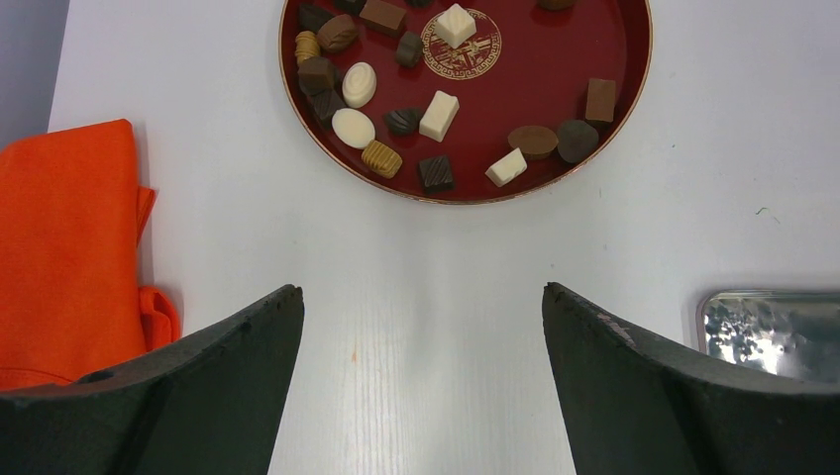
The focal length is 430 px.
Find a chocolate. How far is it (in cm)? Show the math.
Position in the image: (576, 133)
Opposite edges: (577, 120), (577, 162)
Size in pixels = 162 − 120 = 42 px
Real size ≈ 3.4 cm
Depth = focal length × real size ÷ size in pixels = 430 × 3.4 ÷ 42 = 34.8 cm
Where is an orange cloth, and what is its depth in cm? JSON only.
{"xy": [82, 322], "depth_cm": 32.1}
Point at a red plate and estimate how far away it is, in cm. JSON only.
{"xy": [517, 84], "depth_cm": 35.7}
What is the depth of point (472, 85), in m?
0.359
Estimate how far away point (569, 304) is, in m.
0.121
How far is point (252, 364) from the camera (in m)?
0.104
